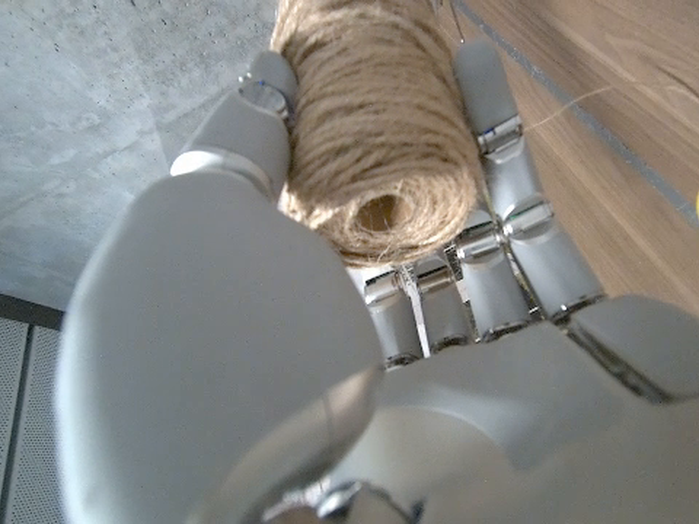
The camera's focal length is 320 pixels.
The spot at pixel 50,96 closer than 390 millimeters to the lens? (yes/no)
no
The spot at pixel 632,370 vs the spot at pixel 329,165, which is nearer the lens?
the spot at pixel 632,370
Order the spot at pixel 358,57 and the spot at pixel 77,143 by distance to the camera: which is closest?
the spot at pixel 358,57
How much distance separates the camera from the spot at pixel 398,153? [millimetres]
about 87 millimeters
Depth estimate for the spot at pixel 628,21, please. [millimetres]
about 310 millimeters
